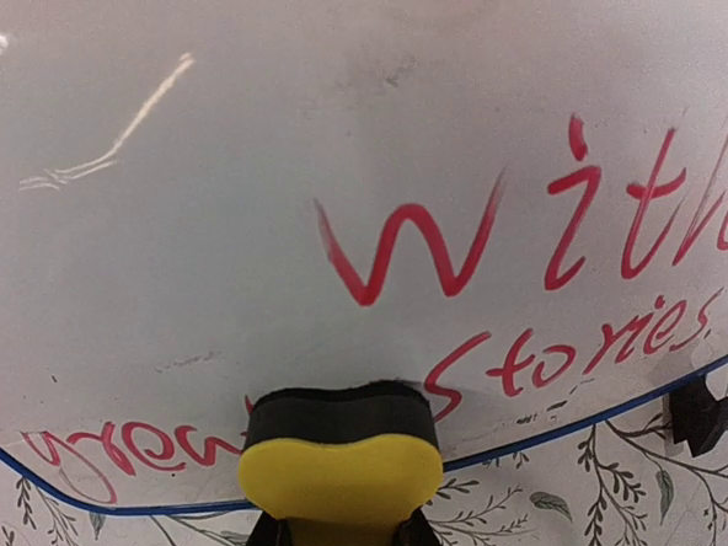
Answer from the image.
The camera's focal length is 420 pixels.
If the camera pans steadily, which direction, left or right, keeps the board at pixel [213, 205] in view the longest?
Left
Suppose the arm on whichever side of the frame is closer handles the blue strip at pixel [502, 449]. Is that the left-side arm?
No
